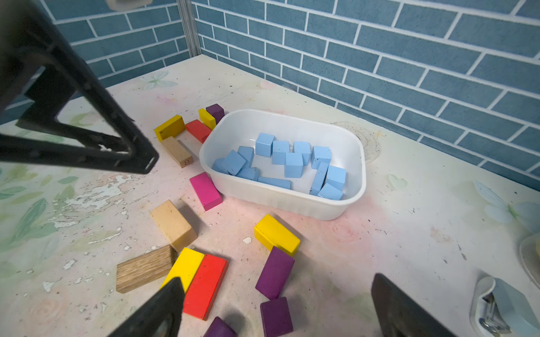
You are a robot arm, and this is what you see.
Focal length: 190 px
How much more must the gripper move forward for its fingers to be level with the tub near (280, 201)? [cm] approximately 17.0 cm
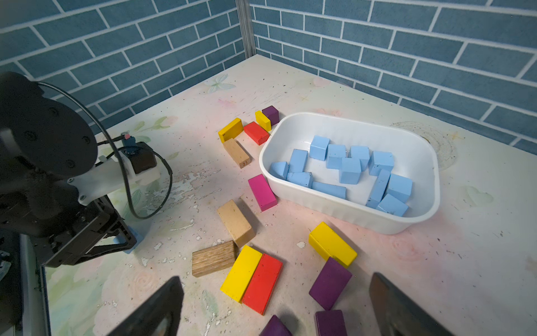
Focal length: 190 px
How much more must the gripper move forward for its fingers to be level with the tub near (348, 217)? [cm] approximately 15.5 cm
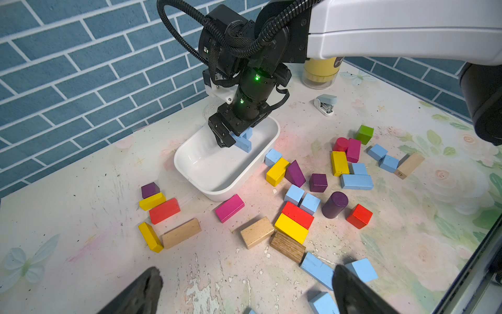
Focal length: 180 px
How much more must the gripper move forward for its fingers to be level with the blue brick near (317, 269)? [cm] approximately 13.5 cm
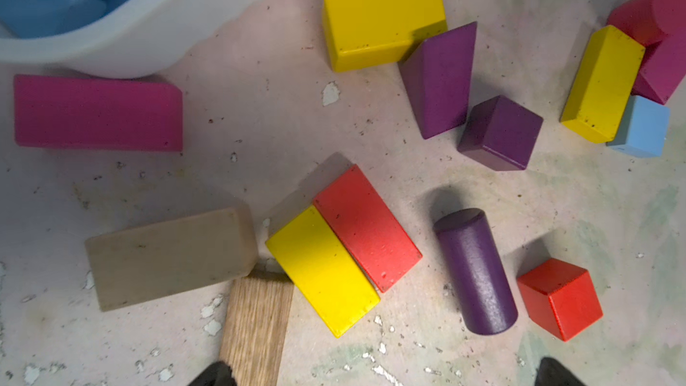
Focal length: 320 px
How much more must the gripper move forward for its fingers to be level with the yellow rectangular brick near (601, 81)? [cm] approximately 13.7 cm
